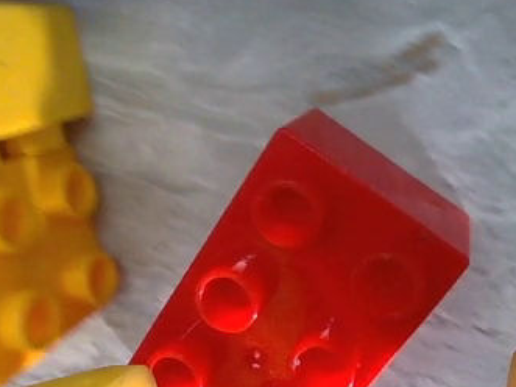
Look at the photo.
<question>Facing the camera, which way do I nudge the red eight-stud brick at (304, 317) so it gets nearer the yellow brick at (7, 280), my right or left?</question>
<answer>Right</answer>
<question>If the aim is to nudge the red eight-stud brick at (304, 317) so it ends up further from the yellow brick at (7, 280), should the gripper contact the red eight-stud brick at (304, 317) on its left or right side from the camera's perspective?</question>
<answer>Left</answer>
